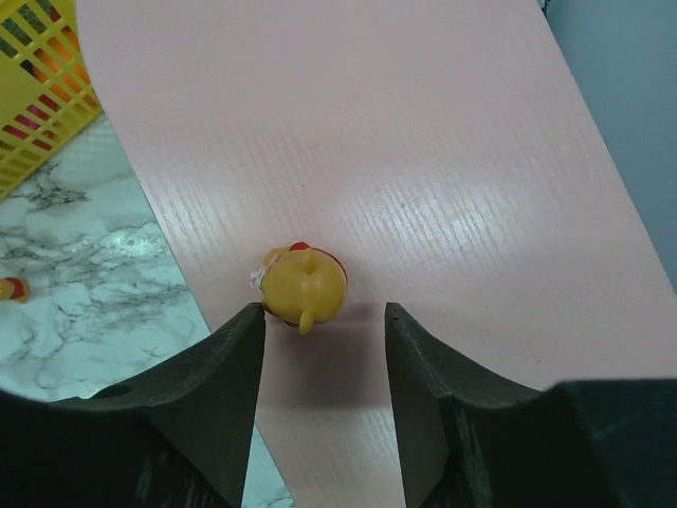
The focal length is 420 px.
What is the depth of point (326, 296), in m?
0.14
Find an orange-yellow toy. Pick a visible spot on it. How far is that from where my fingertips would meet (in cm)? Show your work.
Where the fingertips would meet: at (324, 311), depth: about 14.9 cm
Orange-yellow toy: at (302, 280), depth: about 13.5 cm
Forward = object depth - fingertip depth = 13.5 - 14.9 = -1.4 cm
Right of the fingertips: about -0.7 cm
Down from the fingertips: about -1.2 cm
Distance = sqrt(forward^2 + right^2 + down^2) = sqrt((-1.4)^2 + (-0.7)^2 + (-1.2)^2) = 2.0 cm
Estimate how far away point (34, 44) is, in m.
0.34
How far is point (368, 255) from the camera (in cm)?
16.6
